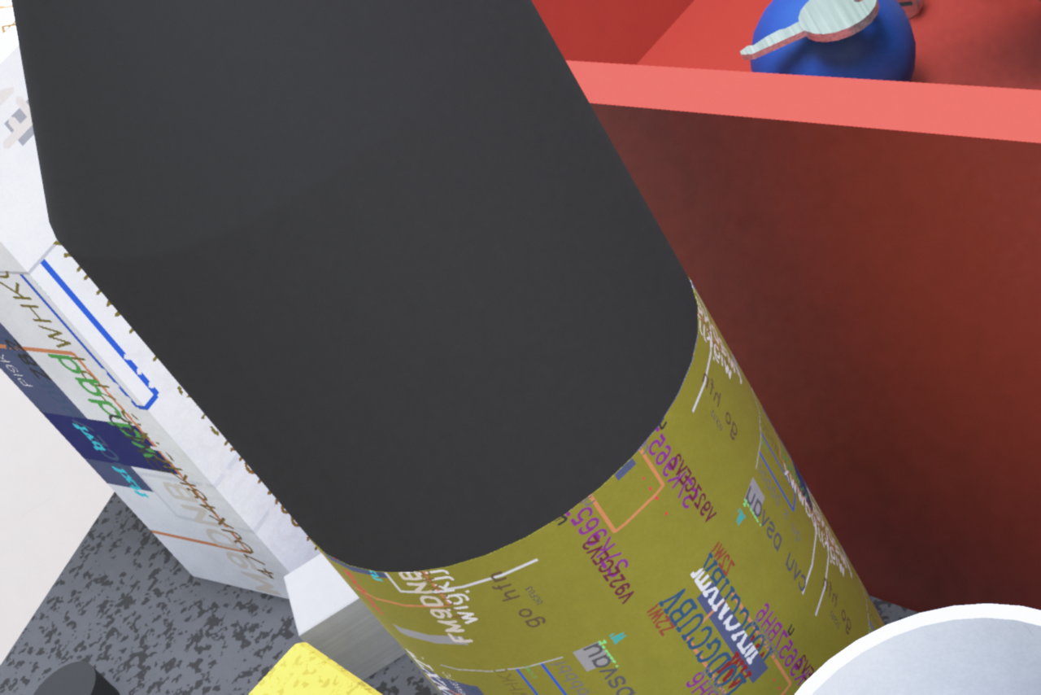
camera to the key at (819, 24) distance pls
Roughly is fine. Reply in plain English. The distance between the lens and the key at (819, 24) is 55 cm.
camera to point (701, 24) distance pls
Roughly is fine. Reply in plain English. The distance between the lens and point (701, 24) is 71 cm.
camera to point (948, 487) distance pls
Roughly is fine. Reply in plain English. The distance between the lens and point (948, 487) is 38 cm.
camera to point (1035, 79) distance pls
Roughly is fine. Reply in plain English. The distance between the lens and point (1035, 79) is 57 cm.
camera to point (348, 395) distance pls
Roughly is fine. Reply in plain English. The distance between the lens and point (348, 395) is 27 cm.
